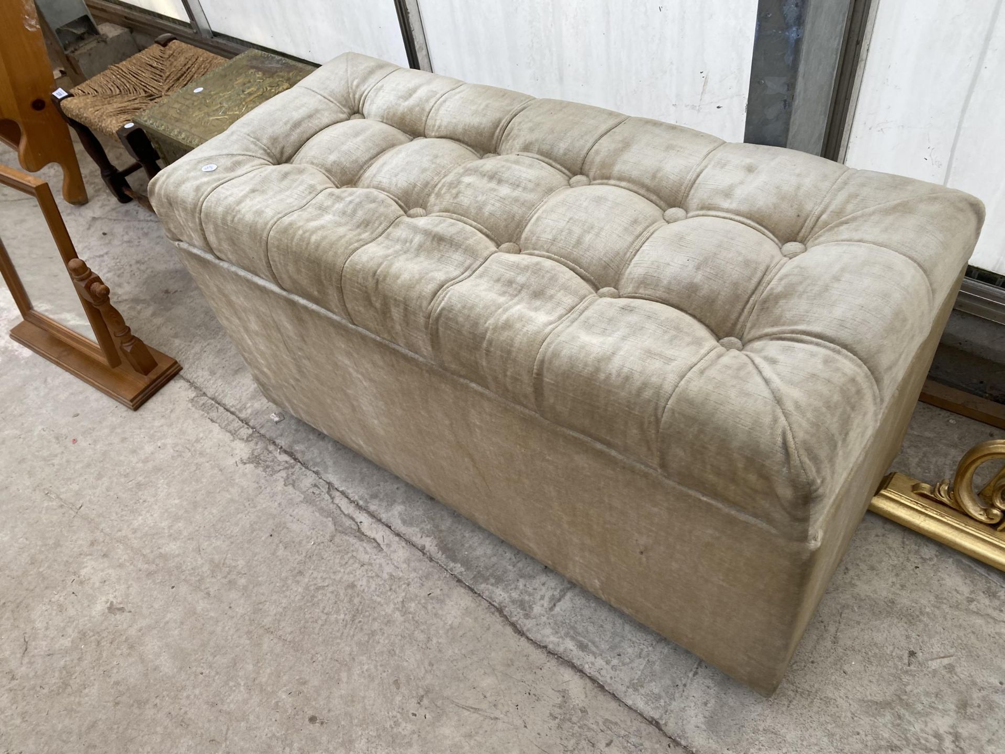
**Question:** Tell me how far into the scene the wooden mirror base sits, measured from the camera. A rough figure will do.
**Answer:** 6 feet.

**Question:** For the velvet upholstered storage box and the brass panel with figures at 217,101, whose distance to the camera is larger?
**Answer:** The brass panel with figures.

